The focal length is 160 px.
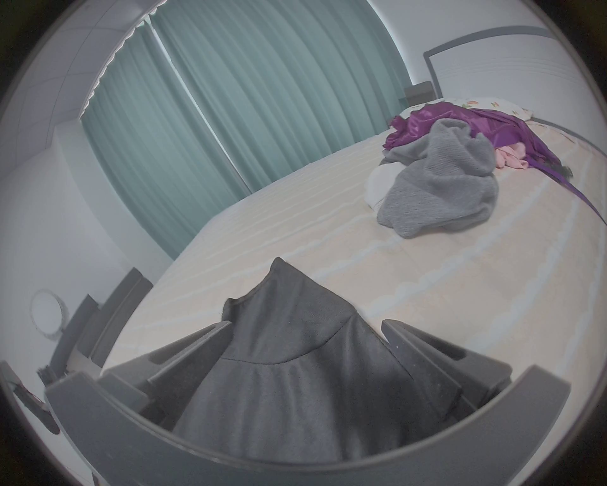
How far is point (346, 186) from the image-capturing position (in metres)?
0.413

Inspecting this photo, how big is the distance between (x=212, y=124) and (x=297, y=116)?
692mm

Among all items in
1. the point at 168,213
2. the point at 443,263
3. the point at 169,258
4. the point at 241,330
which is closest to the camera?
the point at 443,263

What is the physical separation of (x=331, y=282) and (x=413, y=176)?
0.597 feet

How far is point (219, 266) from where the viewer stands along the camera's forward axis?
393 mm

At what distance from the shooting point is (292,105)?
97.3cm

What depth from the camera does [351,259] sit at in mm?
214

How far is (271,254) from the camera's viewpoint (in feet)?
1.052

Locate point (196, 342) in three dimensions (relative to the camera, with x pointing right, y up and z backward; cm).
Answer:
(-5.0, -4.7, -6.1)

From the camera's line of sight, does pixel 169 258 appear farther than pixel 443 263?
Yes

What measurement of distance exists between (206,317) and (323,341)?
8.97 inches

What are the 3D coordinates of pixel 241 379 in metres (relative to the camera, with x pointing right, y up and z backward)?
(-0.067, -0.148, -0.139)

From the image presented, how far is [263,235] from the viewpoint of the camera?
1.358 feet

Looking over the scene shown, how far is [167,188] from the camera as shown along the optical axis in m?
1.416

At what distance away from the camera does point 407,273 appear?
0.157 meters

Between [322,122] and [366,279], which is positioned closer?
[366,279]

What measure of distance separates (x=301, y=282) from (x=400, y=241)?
0.461 ft

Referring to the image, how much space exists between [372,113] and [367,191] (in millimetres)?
1405

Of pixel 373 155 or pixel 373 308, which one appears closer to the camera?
pixel 373 308

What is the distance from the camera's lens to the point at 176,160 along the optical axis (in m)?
1.256

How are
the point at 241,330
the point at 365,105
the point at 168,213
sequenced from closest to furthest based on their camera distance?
the point at 241,330 → the point at 365,105 → the point at 168,213

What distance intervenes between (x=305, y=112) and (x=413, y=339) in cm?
137.3

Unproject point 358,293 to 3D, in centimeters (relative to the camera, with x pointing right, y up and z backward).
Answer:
(6.1, -5.6, -17.0)
